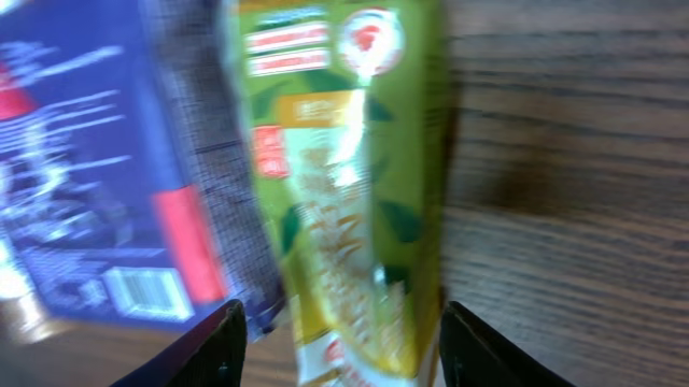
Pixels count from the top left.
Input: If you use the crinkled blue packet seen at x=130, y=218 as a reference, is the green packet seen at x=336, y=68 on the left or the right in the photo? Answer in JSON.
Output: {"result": "right"}
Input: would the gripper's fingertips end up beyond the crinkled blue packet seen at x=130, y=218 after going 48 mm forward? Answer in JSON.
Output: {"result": true}
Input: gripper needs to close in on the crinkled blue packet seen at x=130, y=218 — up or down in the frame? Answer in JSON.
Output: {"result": "up"}
